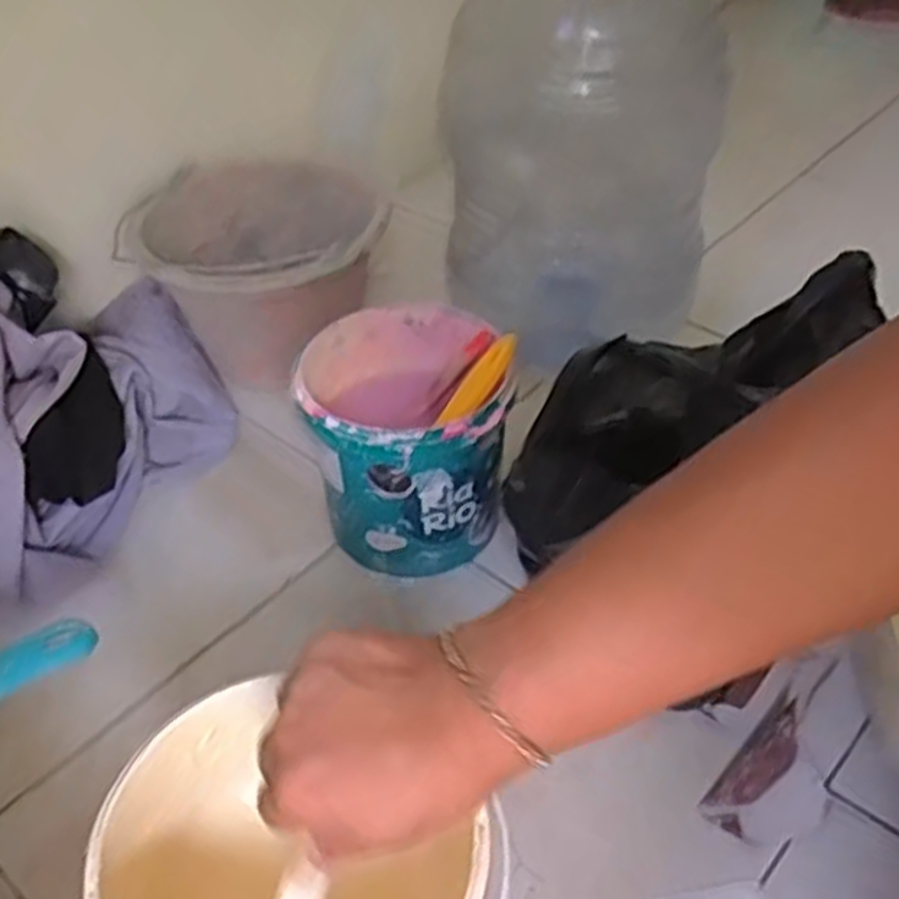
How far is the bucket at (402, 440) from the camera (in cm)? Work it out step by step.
Endpoints: (404, 305), (402, 577)
Physical size ≈ 21.8 cm
Apparent size = √((404 − 402)² + (577 − 305)²) = 272 px
Focal length ≈ 930 px
Depth = focal length × physical size / apparent size = 930 × 21.8 / 272 = 74.5 cm
